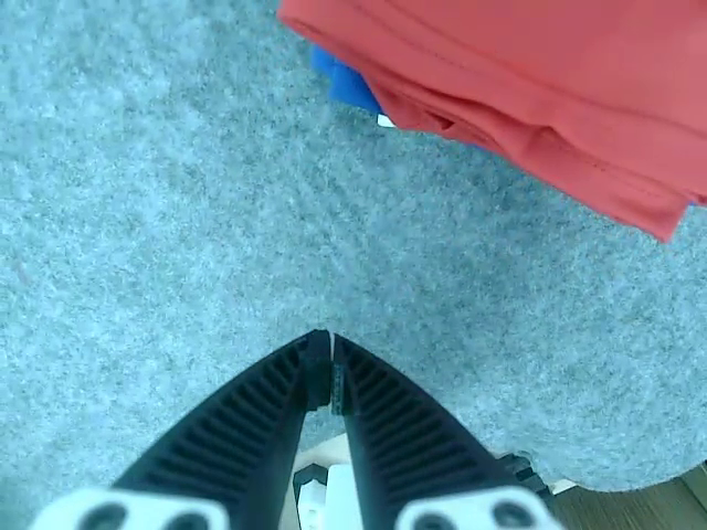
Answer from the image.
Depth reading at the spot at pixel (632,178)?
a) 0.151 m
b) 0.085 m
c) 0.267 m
a
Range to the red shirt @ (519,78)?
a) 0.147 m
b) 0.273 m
a
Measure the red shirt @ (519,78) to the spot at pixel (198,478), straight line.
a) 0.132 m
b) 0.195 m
a
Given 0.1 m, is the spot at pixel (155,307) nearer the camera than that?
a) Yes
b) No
b
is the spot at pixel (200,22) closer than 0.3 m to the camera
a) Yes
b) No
a
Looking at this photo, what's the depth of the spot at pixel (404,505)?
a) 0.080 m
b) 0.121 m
a
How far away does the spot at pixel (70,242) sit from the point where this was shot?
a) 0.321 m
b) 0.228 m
b
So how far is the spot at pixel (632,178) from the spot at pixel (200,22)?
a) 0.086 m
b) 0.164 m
b
